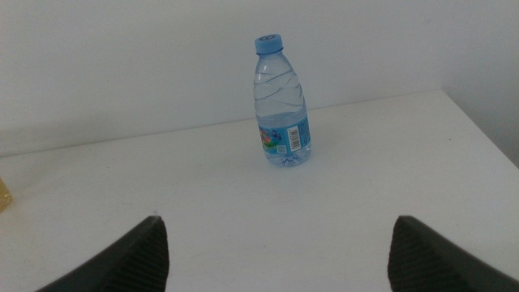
Prompt: What's the fingertip-to-target distance if the target is the bottle at (280, 105)?
Response: approx 34.4 centimeters

Prompt: Identify whether the end effector should move up or down in the wrist image to point at the blue cap.
Response: Needs to go up.

Prompt: how far is the blue cap in front of gripper along the direction its pointing
Response: Close to 34.2 centimeters.

